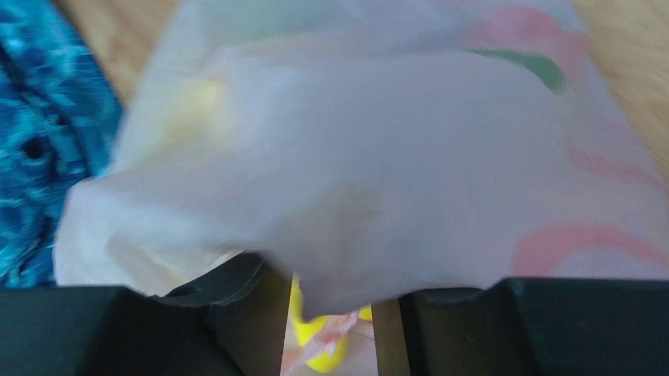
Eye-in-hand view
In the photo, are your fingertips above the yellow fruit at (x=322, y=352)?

Yes

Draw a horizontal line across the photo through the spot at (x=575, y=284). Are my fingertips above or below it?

Above

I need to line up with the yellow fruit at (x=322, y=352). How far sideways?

Left by 0.5 centimetres

